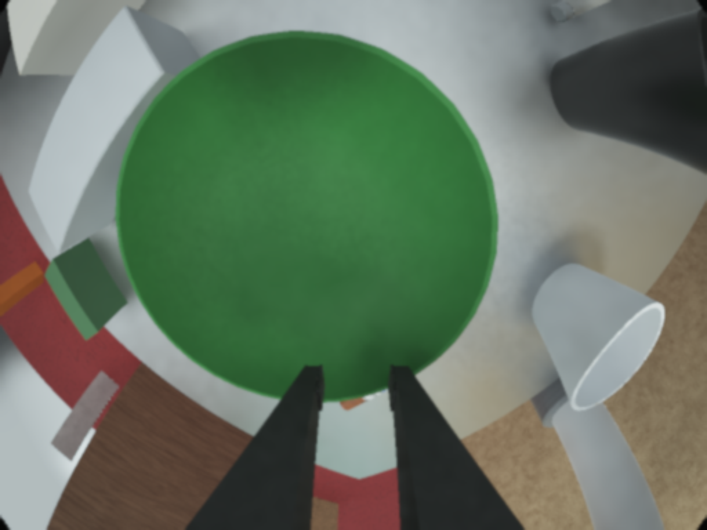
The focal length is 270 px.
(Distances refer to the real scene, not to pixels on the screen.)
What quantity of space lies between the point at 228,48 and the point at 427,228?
119 millimetres

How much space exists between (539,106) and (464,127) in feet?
0.288

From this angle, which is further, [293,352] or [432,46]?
[293,352]

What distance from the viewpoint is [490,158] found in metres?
0.129

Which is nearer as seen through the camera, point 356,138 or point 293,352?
point 356,138

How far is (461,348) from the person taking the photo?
18.7cm

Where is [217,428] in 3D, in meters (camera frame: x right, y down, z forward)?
(-0.677, 0.814, 1.050)

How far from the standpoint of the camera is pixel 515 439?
0.356m

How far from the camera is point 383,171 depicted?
0.413 feet

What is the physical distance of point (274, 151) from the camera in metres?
0.125

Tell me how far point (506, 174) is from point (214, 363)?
0.204m

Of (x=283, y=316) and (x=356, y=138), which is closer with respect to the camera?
(x=356, y=138)

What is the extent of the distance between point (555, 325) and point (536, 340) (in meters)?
0.063

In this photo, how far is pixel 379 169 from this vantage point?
0.412 ft

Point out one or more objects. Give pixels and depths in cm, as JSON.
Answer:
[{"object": "block", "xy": [102, 123], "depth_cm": 6.9}, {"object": "cup", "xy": [588, 326], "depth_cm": 10.6}, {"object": "bowl", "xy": [307, 214], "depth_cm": 14.0}]

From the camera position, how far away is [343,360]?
0.154m

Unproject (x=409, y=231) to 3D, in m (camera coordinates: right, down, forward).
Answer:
(0.029, -0.017, 0.136)

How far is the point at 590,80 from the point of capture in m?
0.071
